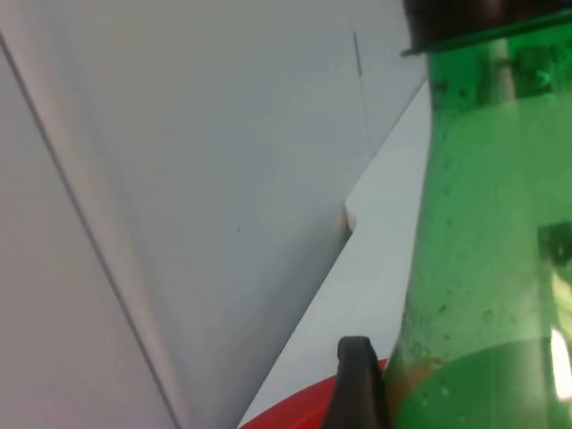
What depth would a depth sensor at the camera report for the spot at pixel (1, 80), in m? Leave out the unit. -> 0.214
At what distance from the camera does the spot at pixel (219, 179) appear, in m? Leave out the unit. -> 0.354
Depth estimate for the spot at pixel (234, 251), please. Report lengths in m. Leave out the unit. -> 0.372
